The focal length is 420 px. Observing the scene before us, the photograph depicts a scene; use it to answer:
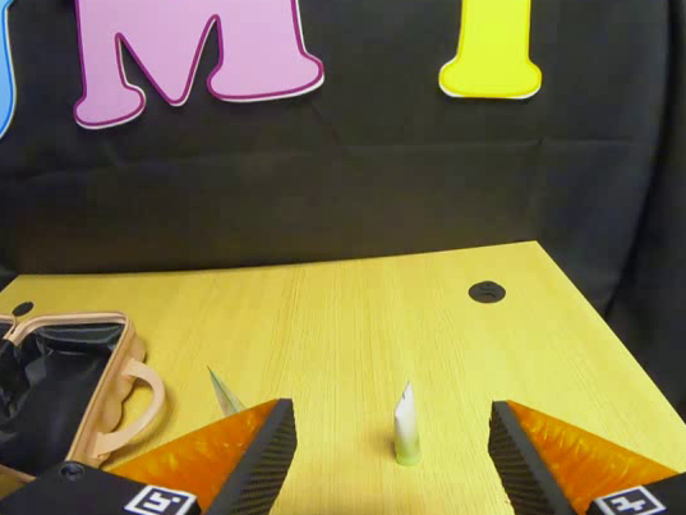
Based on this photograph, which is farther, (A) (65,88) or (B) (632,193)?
(B) (632,193)

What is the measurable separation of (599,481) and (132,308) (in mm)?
705

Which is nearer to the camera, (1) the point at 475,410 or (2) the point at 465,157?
(1) the point at 475,410

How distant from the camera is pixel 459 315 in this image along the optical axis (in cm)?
55.6

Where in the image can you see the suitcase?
(19,391)

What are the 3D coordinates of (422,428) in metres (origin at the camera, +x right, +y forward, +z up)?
(0.079, 0.396, -0.208)

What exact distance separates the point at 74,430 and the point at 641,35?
1.063 metres

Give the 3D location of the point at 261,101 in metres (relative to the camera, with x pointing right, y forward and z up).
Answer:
(-0.113, 0.503, 0.232)

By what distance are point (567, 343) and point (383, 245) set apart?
0.346 metres

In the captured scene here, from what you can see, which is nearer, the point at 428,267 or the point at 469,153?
the point at 469,153

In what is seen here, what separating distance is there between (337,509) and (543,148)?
62.9 cm

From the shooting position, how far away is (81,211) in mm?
601

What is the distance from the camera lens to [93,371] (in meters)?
0.481

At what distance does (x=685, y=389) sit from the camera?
61.3 centimetres

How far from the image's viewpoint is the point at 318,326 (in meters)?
0.569

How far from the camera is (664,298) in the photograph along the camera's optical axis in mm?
637

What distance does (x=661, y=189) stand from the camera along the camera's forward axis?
23.73 inches

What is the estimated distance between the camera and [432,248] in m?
0.697
